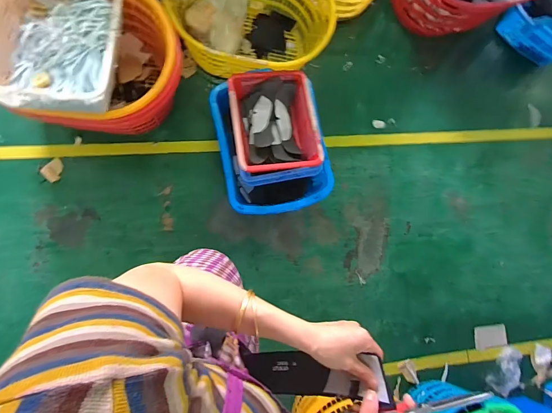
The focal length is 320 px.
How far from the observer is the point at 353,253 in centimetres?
146.3

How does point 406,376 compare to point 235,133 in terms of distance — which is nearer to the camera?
point 235,133

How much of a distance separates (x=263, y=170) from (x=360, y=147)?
1.781 feet

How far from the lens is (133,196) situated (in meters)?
1.314

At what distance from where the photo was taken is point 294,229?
139.0 cm

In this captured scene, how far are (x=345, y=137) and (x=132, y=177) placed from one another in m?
0.918

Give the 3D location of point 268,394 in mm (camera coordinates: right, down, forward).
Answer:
(-7, 174, 295)

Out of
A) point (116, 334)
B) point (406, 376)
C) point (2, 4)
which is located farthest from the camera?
point (406, 376)

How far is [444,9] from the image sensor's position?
1.379 meters

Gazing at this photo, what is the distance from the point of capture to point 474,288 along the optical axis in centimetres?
164.8

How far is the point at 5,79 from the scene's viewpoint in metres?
0.961

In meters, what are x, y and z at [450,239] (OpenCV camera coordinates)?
(0.857, 0.164, 1.592)

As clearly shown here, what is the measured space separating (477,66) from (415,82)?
11.17 inches

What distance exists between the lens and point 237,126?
112.0 centimetres

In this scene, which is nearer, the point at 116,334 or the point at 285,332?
the point at 116,334

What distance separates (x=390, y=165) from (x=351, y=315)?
0.701 m

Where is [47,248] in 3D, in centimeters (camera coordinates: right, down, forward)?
(-92.0, 17.0, 126.9)

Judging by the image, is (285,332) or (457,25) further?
(457,25)

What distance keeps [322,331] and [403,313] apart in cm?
126.2

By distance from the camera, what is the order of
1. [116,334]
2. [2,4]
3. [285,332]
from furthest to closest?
[2,4], [285,332], [116,334]

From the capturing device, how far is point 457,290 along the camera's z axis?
1.649 metres

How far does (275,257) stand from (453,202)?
91.3 centimetres

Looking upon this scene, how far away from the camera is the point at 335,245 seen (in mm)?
1453
